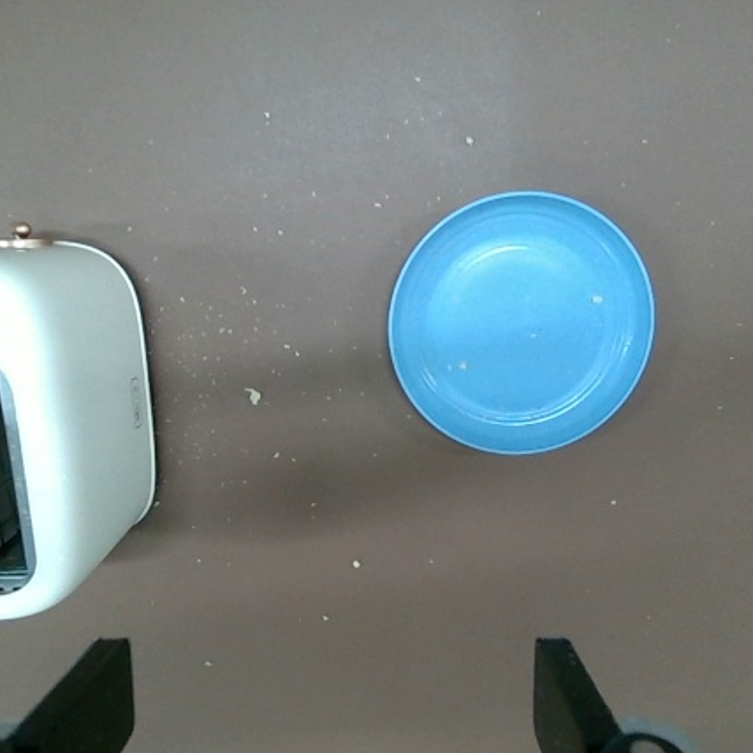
**Which way should the blue plate located at 523,299 slide to get farther from the centre of the photo, right or left?**
right

**Measuring sideways from the toaster, which edge of the frame, right or left, could a ruler reach only in the longest distance?**
right

**Someone sees this photo reflected in a mirror. Which half, left or right, should they look at to find the toaster?**
right

